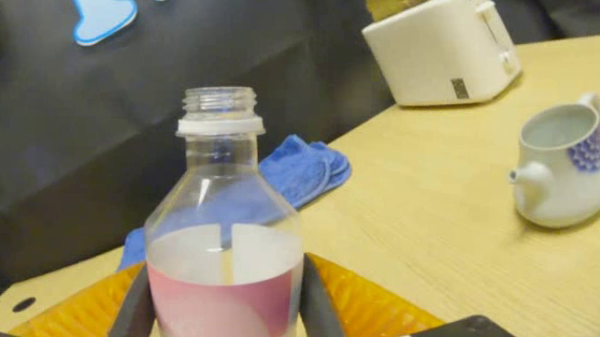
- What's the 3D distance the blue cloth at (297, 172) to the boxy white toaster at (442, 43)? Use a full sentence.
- The Euclidean distance from the blue cloth at (297, 172) to the boxy white toaster at (442, 43) measures 11.7 inches.
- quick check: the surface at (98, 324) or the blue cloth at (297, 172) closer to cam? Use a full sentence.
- Between the surface at (98, 324) and the blue cloth at (297, 172), the lens is nearest to the surface at (98, 324).
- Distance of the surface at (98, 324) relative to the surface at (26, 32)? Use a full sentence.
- The estimated distance from the surface at (98, 324) to the surface at (26, 32) is 23.9 inches.
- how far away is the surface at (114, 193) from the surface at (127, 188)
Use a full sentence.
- The actual distance between the surface at (127, 188) and the surface at (114, 193) is close to 1.1 inches.
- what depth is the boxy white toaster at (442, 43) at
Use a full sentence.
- The distance between the lens and the boxy white toaster at (442, 43) is 16.8 inches.
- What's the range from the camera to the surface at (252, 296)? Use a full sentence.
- The depth of the surface at (252, 296) is 4.3 inches.
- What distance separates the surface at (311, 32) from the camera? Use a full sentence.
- Relative to the camera, the surface at (311, 32) sits at a depth of 21.7 inches.
